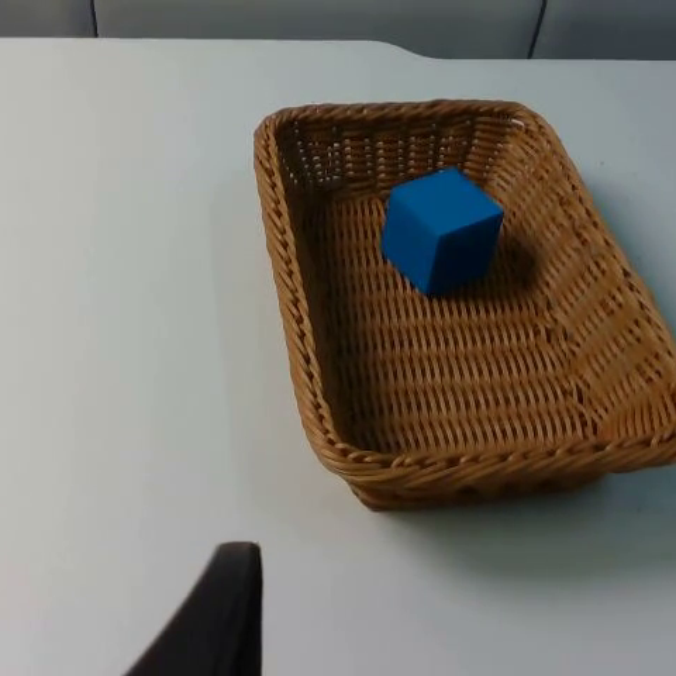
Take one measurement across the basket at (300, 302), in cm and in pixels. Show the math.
Physical size ≈ 20.0 cm
Opposite edges: (283, 325), (627, 260)
Size in pixels = √((627 − 283)² + (325 − 260)²) = 350 px
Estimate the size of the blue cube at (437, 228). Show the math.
Physical size ≈ 8.2 cm
Opposite edges: (392, 189), (486, 272)
Size in pixels = √((486 − 392)² + (272 − 189)²) = 125 px
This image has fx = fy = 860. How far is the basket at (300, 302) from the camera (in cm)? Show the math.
Depth = focal length × physical size ÷ size in pixels = 860 × 20.0 ÷ 350 = 49.1 cm
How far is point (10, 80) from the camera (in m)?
0.696
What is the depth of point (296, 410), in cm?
49.3
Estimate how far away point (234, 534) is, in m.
0.440
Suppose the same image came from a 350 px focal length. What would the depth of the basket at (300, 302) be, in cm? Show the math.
Depth = focal length × physical size ÷ size in pixels = 350 × 20.0 ÷ 350 = 20.0 cm
